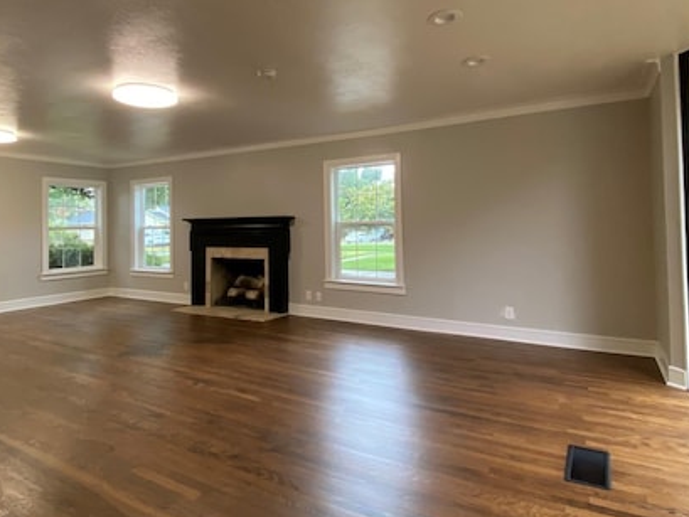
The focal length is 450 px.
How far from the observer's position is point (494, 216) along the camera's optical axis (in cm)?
497

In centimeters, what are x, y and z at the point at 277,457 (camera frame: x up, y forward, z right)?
(-106, 259, -37)

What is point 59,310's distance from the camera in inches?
271

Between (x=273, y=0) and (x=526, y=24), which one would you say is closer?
(x=273, y=0)

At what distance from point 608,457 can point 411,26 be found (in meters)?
2.68

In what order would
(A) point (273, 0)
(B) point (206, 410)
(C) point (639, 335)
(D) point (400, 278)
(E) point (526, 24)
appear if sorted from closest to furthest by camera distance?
(A) point (273, 0) → (E) point (526, 24) → (B) point (206, 410) → (C) point (639, 335) → (D) point (400, 278)

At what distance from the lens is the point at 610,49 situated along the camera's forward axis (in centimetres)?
319

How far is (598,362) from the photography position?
4222 millimetres

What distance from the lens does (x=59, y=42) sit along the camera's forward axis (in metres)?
2.74

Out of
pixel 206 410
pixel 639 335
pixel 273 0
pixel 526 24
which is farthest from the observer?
pixel 639 335

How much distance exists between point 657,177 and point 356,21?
291cm

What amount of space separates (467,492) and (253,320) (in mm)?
4309

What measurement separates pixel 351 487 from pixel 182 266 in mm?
6086

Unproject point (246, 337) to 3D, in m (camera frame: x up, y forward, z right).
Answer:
(-0.87, 5.27, -1.13)

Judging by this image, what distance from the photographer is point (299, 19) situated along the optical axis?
2.52 metres

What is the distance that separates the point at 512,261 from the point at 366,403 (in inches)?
97.2

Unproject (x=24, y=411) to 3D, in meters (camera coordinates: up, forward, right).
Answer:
(-1.04, 3.19, -2.21)

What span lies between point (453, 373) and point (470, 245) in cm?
168

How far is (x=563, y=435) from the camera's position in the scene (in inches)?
112

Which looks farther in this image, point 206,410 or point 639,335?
point 639,335

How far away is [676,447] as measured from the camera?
2.70m

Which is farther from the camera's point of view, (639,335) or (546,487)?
(639,335)

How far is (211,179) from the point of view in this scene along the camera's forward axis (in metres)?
7.16
